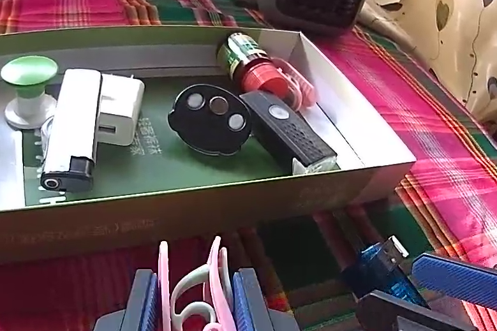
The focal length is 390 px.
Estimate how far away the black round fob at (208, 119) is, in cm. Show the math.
Actual span ≈ 4.7 cm
Edges: (173, 104), (249, 136)
Span in pixels = √((249 − 173)² + (136 − 104)²) = 82 px
Distance = focal length × actual span / span in pixels = 390 × 4.7 / 82 = 22.4 cm
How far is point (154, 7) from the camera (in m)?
0.347
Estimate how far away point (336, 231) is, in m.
0.205
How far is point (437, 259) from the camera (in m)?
0.163
